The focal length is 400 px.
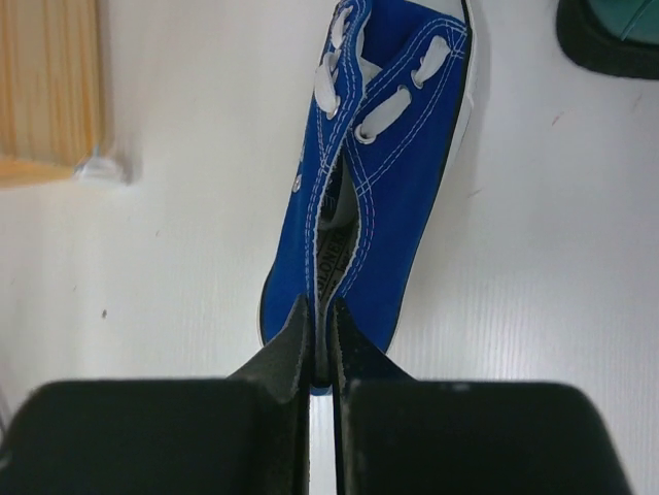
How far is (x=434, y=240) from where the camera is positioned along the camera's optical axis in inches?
10.01

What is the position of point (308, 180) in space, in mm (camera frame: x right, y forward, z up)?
(-7, 154, 26)

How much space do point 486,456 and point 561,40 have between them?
272mm

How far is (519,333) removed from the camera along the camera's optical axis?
242 millimetres

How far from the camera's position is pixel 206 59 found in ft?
0.97

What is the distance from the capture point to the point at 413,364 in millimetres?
259

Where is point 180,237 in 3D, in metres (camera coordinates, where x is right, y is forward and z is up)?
(-0.111, 0.303, 0.008)

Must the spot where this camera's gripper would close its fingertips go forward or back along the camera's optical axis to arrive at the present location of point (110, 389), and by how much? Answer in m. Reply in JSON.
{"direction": "back", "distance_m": 0.115}

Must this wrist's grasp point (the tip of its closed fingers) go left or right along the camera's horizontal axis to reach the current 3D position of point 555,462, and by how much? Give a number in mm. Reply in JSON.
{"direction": "right", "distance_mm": 19}

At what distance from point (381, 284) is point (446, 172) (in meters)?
0.12

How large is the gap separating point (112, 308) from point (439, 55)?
29.7 centimetres

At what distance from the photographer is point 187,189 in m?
0.30

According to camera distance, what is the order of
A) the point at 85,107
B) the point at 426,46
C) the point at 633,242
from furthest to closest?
the point at 85,107, the point at 633,242, the point at 426,46

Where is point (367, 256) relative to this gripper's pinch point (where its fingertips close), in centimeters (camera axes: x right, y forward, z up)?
(1.7, 1.1, 1.8)

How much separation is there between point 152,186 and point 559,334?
0.30 meters

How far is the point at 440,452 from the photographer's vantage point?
3.0 centimetres

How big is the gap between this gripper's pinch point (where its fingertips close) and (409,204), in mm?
60

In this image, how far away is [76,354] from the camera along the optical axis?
33.2cm

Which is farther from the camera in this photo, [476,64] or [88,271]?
[88,271]

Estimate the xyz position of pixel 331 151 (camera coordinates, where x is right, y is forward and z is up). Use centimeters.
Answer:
(0.1, 15.1, 3.7)

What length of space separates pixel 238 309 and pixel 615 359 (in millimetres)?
239

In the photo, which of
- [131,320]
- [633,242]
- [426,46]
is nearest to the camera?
[426,46]

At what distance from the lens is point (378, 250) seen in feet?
0.54

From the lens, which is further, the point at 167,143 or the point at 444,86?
the point at 167,143

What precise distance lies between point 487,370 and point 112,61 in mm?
358

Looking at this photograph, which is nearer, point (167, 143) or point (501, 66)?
point (501, 66)

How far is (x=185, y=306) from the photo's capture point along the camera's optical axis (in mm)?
303
